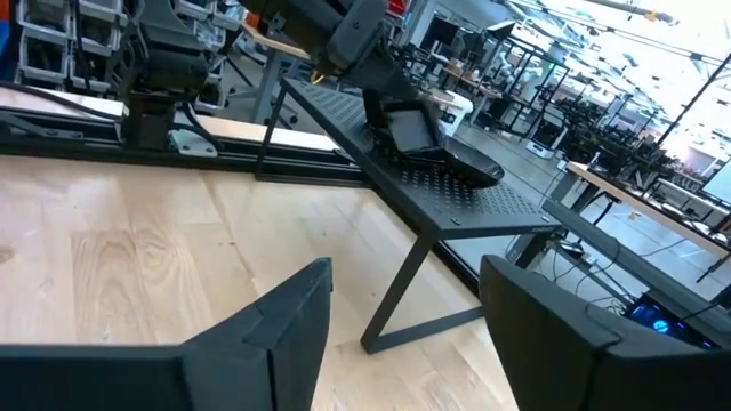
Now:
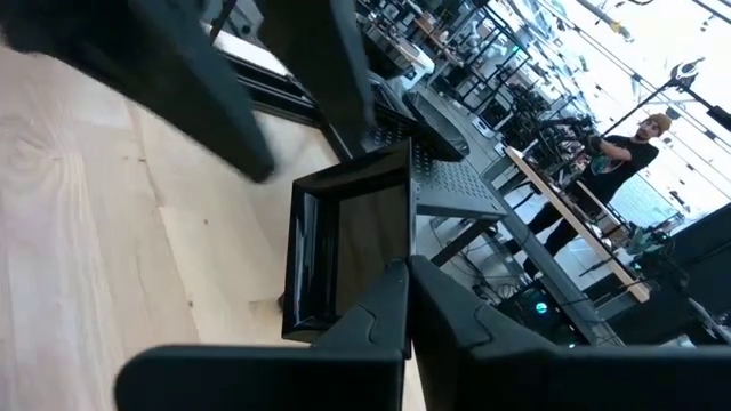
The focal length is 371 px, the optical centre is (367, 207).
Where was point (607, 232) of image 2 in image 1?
[715, 226]
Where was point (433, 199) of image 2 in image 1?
[476, 222]
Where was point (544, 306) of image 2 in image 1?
[663, 324]
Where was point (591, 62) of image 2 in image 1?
[638, 56]
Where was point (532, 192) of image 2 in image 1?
[611, 202]
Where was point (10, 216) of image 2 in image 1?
[152, 301]
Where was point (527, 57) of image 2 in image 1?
[566, 71]
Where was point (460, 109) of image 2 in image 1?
[510, 137]
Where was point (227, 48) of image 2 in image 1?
[281, 140]
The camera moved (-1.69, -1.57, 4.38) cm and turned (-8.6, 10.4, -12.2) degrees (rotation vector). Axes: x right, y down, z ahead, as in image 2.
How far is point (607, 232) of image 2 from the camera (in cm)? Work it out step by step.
Same point in image 1: (715, 226)
Lens distortion: small
Without the rotation = (715, 226) rotated by (8.6, -10.4, 12.2) degrees = (599, 228)
Shift in x = 599 - 607 = -8 px, too small to triangulate
Depth ≈ 240.5 cm
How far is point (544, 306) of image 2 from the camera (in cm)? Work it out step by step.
Same point in image 1: (663, 324)
Lens distortion: small
Without the rotation = (663, 324) rotated by (8.6, -10.4, 12.2) degrees = (537, 300)
Shift in x = 537 - 544 = -7 px, too small to triangulate
Depth ≈ 218.1 cm
